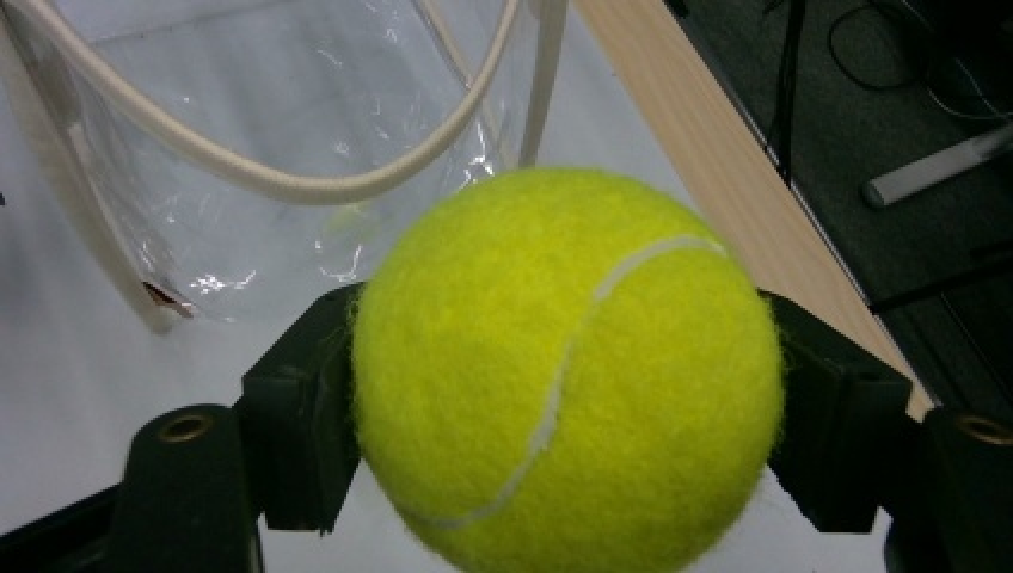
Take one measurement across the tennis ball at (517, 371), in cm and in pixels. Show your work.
Physical size ~ 6.0 cm
Opposite edges: (354, 371), (780, 371)
Apparent size = 780 - 354 = 426 px
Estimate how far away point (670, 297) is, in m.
0.064
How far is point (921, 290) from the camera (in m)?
0.958
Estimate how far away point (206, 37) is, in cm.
35.1
